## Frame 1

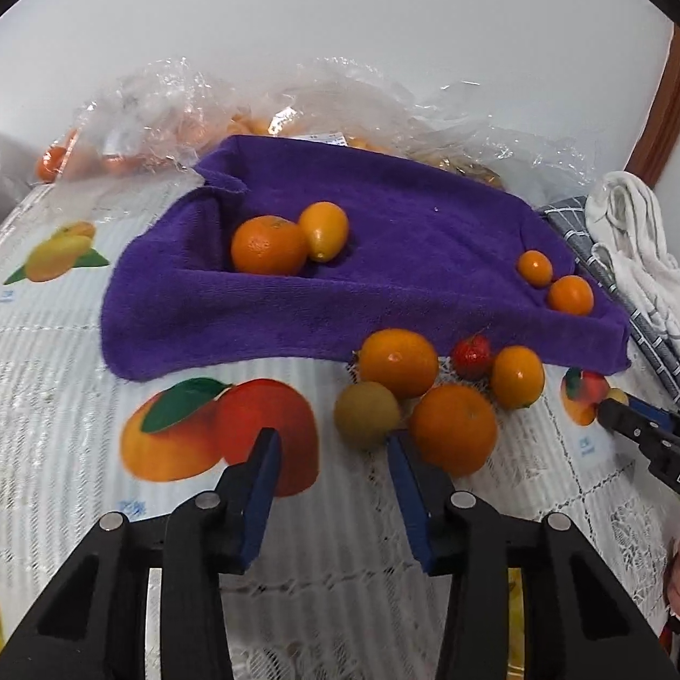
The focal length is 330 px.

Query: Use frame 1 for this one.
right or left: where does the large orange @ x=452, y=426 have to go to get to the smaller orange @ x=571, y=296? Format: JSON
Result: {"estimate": "right"}
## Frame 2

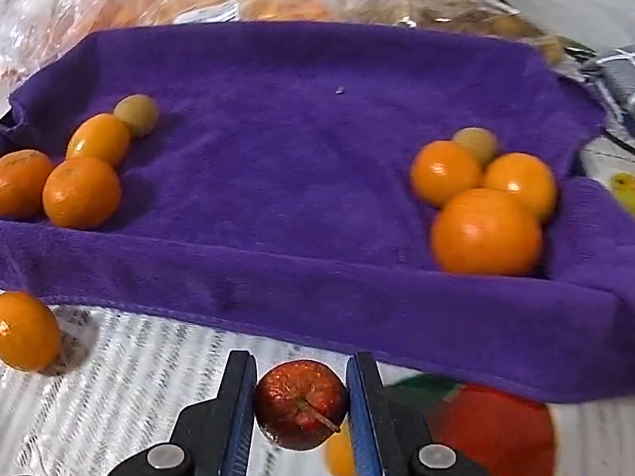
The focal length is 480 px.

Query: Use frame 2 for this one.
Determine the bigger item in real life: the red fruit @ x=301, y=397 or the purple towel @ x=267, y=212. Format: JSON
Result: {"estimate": "purple towel"}
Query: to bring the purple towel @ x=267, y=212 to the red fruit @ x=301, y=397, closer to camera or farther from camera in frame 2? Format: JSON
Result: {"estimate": "closer"}
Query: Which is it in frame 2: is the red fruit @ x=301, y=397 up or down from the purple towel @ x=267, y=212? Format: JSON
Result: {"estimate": "down"}
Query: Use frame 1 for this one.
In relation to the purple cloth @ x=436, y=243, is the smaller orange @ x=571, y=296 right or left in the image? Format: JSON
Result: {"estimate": "right"}
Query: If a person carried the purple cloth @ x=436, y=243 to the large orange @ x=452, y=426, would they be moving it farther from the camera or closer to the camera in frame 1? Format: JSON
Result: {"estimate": "closer"}
